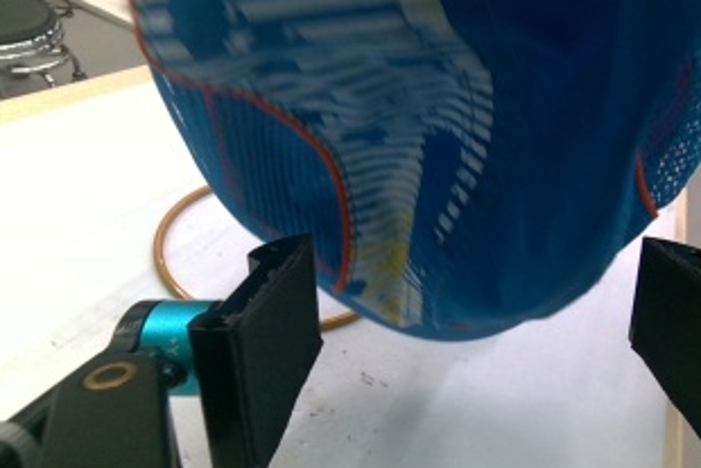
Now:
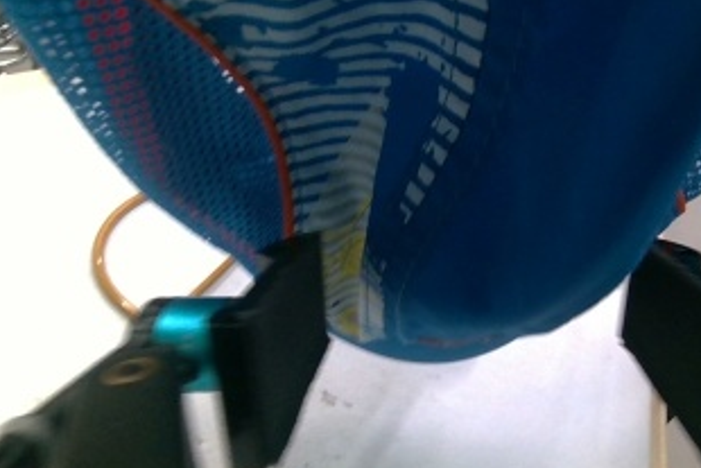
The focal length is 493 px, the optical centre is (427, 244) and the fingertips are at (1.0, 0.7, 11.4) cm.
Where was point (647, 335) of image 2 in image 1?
[657, 337]
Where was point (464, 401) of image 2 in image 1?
[489, 380]
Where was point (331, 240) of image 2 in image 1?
[378, 250]
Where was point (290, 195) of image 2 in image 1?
[348, 219]
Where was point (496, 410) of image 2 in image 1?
[519, 389]
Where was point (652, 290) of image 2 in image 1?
[662, 292]
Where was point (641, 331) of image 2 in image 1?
[650, 332]
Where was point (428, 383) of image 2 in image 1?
[456, 364]
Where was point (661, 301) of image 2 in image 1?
[671, 303]
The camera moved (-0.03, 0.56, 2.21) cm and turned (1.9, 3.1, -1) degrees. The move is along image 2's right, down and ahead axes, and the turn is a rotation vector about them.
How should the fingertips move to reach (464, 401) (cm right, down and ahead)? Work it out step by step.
Same point in image 1: (489, 380)
Lens distortion: small
Without the rotation = (489, 380) rotated by (-1.9, -3.1, 1) degrees = (460, 398)
Disparity in x = 460 - 464 = -4 px, too small to triangulate
Estimated depth ≈ 26.5 cm
Right of the camera = (x - centre x) × depth / focal length = (464 - 427) × 26.5 / 493 = 2.0 cm
Down from the camera = (y - centre y) × depth / focal length = (401 - 244) × 26.5 / 493 = 8.4 cm
From the fingertips = (right, down, depth) - fingertips = (2.0, 8.4, 26.5) - (1.0, 0.7, 11.4) = (1.0, 7.7, 15.1) cm
If I closed now, would that point be between the fingertips? no
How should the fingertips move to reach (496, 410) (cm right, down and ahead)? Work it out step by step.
Same point in image 1: (519, 389)
Lens distortion: small
Without the rotation = (519, 389) rotated by (-1.9, -3.1, 1) degrees = (490, 407)
Disparity in x = 490 - 496 = -6 px, too small to triangulate
Estimated depth ≈ 26.6 cm
Right of the camera = (x - centre x) × depth / focal length = (496 - 427) × 26.6 / 493 = 3.7 cm
Down from the camera = (y - centre y) × depth / focal length = (410 - 244) × 26.6 / 493 = 9.0 cm
From the fingertips = (right, down, depth) - fingertips = (3.7, 9.0, 26.6) - (1.0, 0.7, 11.4) = (2.7, 8.3, 15.2) cm
If I closed now, would that point be between the fingertips? no
